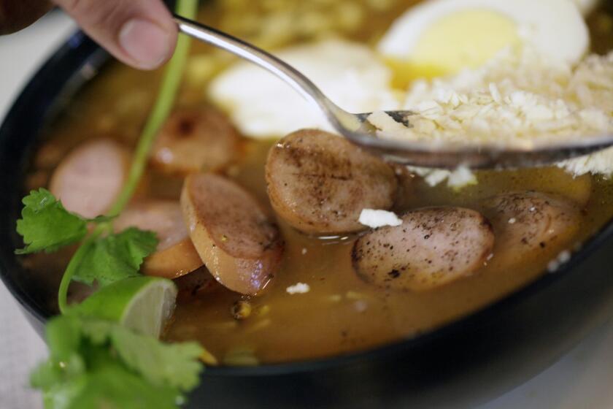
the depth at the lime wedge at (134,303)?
0.221 meters
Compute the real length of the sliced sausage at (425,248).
0.033 meters
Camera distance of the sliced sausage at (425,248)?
0.237 meters
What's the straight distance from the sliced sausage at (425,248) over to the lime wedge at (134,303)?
0.068 meters
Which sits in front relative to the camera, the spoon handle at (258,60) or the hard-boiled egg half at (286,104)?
The spoon handle
